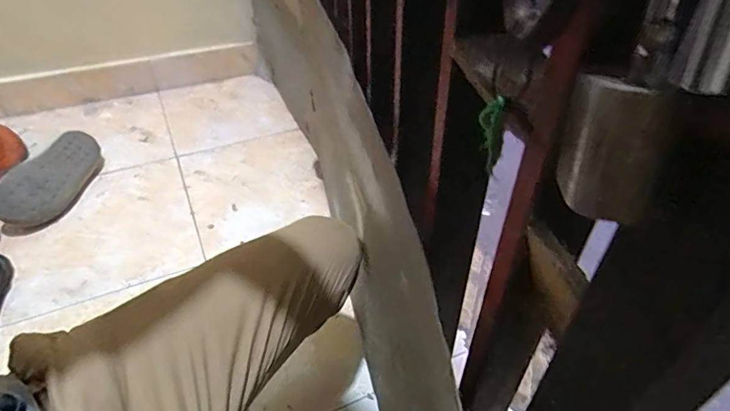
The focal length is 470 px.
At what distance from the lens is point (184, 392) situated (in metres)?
0.473

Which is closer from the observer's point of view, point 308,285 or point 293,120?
point 308,285

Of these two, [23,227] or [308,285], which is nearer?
[308,285]

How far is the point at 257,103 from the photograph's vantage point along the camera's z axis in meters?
1.488

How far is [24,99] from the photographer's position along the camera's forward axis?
1422 mm

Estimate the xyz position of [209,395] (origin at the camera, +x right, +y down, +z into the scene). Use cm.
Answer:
(-15.7, 19.4, 48.7)

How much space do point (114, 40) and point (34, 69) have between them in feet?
0.729

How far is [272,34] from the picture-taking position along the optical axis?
1.448m

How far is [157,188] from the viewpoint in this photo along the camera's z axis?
119.9 centimetres

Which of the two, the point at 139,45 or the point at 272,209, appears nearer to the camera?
the point at 272,209

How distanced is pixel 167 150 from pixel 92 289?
0.488 meters

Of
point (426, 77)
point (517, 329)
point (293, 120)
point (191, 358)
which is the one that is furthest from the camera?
point (293, 120)

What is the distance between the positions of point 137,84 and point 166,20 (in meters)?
0.220

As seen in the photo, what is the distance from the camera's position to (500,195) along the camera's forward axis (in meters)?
0.293

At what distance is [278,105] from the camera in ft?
4.852

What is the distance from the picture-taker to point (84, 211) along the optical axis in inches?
43.91

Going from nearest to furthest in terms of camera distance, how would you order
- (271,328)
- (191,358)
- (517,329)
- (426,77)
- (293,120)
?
(517,329), (426,77), (191,358), (271,328), (293,120)

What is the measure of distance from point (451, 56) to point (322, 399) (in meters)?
0.667

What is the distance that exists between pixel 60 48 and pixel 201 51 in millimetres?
377

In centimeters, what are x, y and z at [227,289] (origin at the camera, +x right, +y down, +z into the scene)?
(-15.7, 9.7, 55.4)

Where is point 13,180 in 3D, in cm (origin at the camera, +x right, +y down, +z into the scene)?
(-75.2, -5.4, 105.9)

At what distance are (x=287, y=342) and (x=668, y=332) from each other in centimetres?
46.7

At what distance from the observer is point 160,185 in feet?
3.958
